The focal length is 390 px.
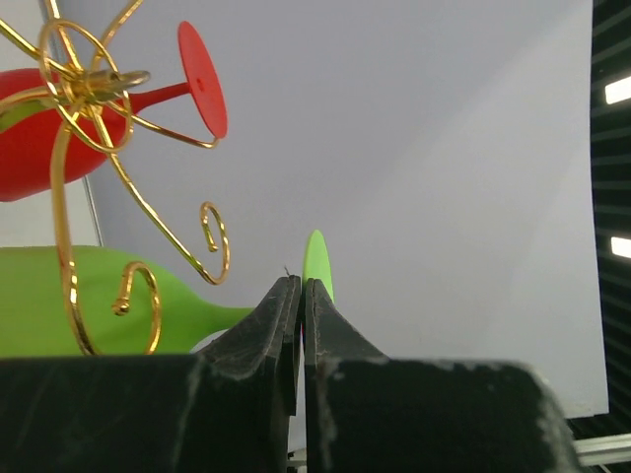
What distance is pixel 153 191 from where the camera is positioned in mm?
746

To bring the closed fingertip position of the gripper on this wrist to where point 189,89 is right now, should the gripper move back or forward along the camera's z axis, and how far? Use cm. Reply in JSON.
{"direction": "forward", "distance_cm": 9.1}

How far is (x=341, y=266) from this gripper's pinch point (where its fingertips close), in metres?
0.635

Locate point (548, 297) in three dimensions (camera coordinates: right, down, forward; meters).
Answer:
(0.478, 0.118, 0.798)

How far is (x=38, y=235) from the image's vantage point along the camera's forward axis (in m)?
0.532

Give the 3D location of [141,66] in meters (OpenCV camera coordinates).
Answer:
(-0.331, -0.323, 0.711)

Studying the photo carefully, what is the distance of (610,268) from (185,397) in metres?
3.315

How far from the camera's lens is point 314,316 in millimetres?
99

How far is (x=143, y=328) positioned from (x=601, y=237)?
10.609 ft

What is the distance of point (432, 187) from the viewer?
757mm

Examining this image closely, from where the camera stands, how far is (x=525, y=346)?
0.818 meters

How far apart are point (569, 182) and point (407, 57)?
0.404 m

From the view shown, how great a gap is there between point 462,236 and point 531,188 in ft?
0.534

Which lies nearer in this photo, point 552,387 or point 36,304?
point 36,304

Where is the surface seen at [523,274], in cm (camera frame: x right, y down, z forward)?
(41.9, 7.0, 79.0)

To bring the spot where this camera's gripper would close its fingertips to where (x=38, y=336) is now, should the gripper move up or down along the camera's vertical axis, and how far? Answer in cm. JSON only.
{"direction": "down", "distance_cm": 2.1}

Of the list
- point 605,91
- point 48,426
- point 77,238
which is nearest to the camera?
point 48,426

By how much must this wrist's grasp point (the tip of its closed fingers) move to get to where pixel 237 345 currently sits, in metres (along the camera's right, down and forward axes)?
(-0.013, 0.006, -0.069)

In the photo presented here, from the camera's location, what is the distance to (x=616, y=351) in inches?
109.22

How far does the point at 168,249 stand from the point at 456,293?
0.590 m

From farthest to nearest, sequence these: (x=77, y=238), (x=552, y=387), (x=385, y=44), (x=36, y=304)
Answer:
(x=552, y=387) > (x=385, y=44) > (x=77, y=238) > (x=36, y=304)

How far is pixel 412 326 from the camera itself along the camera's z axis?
2.655 ft

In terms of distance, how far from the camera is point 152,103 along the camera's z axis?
26.5 cm

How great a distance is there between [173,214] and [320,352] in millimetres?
739

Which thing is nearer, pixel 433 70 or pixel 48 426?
pixel 48 426

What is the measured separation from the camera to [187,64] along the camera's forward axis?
0.784 feet

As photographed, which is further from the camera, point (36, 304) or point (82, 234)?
point (82, 234)
